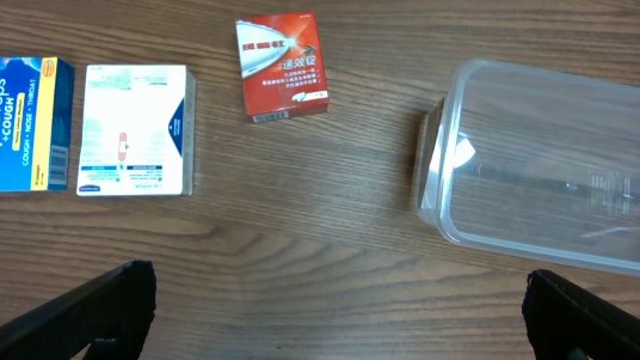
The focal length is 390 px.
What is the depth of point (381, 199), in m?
0.354
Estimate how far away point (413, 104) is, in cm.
37.0
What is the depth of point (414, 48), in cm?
37.9
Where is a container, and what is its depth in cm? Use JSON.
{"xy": [555, 150], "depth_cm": 37.6}
